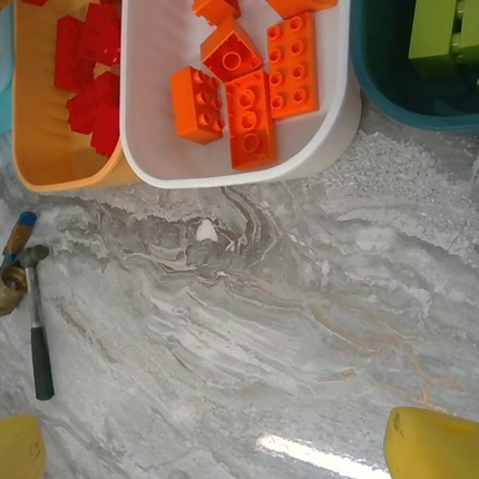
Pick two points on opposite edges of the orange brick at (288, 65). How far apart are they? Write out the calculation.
Real span ≈ 3.2 cm
Opposite edges: (270, 67), (317, 64)
Span in the image = √((317 - 270)² + (67 - 64)²) = 47 px
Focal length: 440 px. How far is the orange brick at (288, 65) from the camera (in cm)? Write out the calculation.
Depth = focal length × real span / span in the image = 440 × 3.2 / 47 = 30.0 cm
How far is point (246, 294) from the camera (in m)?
0.328
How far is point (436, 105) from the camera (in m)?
0.241
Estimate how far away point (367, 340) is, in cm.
27.3
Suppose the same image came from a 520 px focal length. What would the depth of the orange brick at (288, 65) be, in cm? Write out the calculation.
Depth = focal length × real span / span in the image = 520 × 3.2 / 47 = 35.4 cm
